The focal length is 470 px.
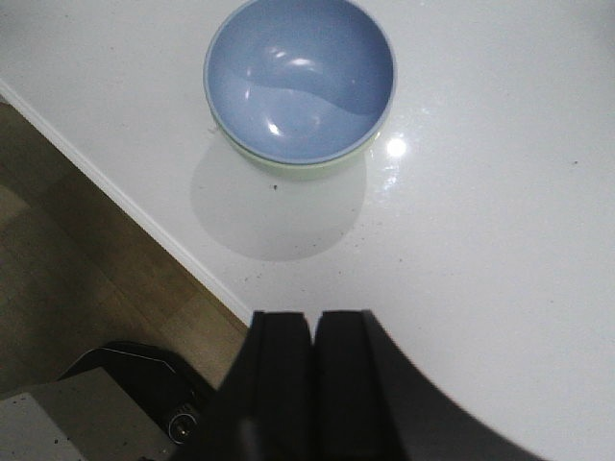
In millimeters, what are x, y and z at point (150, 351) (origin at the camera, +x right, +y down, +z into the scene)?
(-335, 287, 1037)

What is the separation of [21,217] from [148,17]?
0.958 metres

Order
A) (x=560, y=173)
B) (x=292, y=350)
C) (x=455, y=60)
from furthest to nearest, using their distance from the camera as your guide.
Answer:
(x=455, y=60) → (x=560, y=173) → (x=292, y=350)

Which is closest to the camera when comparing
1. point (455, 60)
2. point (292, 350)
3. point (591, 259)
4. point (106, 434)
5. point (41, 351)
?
point (292, 350)

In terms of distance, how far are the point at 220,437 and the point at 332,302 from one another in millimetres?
275

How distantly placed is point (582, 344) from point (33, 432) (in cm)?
64.7

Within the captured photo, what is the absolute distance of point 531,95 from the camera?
41.6 cm

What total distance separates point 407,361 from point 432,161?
0.320 metres

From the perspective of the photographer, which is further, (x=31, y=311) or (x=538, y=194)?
(x=31, y=311)

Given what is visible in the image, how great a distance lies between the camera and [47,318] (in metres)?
1.102

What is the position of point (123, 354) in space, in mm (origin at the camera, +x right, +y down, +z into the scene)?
(-362, 271, 954)

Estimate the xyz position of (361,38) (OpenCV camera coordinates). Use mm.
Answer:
(43, -136, 358)

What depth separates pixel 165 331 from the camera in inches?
42.97

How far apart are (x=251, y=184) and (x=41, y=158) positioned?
3.627 feet

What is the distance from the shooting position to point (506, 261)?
1.170 ft

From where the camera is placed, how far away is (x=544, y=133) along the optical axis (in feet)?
1.316

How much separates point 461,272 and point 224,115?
21.0 cm

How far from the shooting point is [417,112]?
409mm

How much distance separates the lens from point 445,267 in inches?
13.97

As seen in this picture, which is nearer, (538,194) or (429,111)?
(538,194)

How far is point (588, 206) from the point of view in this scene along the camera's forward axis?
1.230 ft

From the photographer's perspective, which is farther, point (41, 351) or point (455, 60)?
point (41, 351)

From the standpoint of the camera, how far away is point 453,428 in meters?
0.073
